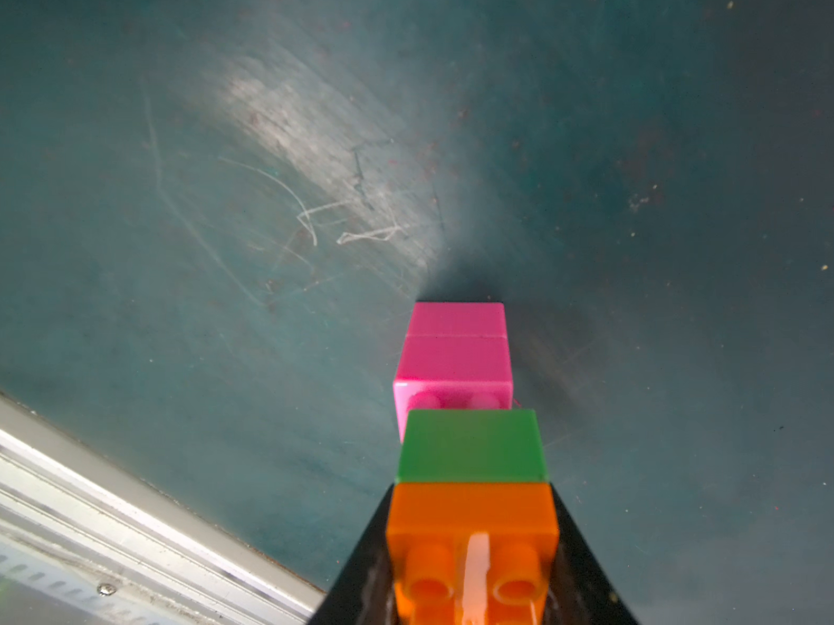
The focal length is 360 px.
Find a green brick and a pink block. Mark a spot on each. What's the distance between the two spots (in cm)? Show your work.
Green brick: pixel (461, 445), depth ≈ 7.9 cm
Pink block: pixel (454, 373), depth ≈ 9.6 cm
Difference in the image plane ≈ 1.2 cm
Depth difference = 9.6 - 7.9 = 1.7 cm
Total distance = sqrt(difference in the image plane^2 + depth difference^2) = sqrt(1.2^2 + 1.7^2) = 2.1 cm
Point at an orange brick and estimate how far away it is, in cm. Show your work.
Location: (444, 513)
Edge pixels: (390, 554), (554, 554)
Apparent size = 554 - 390 = 164 px
Physical size ≈ 3.1 cm
Distance from the camera = focal length * physical size / apparent size = 360 * 3.1 / 164 = 6.8 cm
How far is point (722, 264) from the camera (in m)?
0.12
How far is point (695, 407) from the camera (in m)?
0.15
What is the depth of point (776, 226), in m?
0.12
